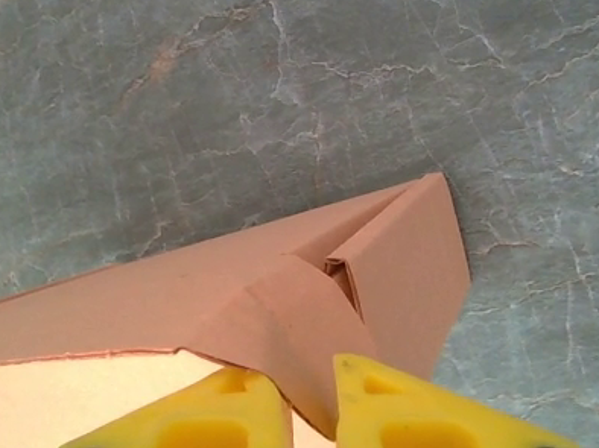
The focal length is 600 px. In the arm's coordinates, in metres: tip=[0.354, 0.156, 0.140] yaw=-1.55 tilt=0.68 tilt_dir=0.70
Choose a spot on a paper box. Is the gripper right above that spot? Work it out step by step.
Paper box: at (364, 275)
Going straight down, the gripper lands at: (485, 281)
Error right in the picture ≈ -0.009 m
Error up in the picture ≈ 0.012 m
Picture right, in the arm's axes = (cos(yaw), sin(yaw)) = (cos(-1.55), sin(-1.55)) = (0.021, -1.000)
Picture up, in the arm's axes = (-sin(yaw), cos(yaw)) = (1.000, 0.021)
Move = error right × picture right + error up × picture up = -0.009 × (0.021, -1.000) + 0.012 × (1.000, 0.021) = (0.012, 0.009) m
Target = tip + move = (0.354, 0.156) + (0.012, 0.009) = (0.366, 0.165) m
Length of the move = √(0.012² + 0.009²) = 0.015 m
Lined up (within 0.02 m)? 0.015 < 0.02, so yes
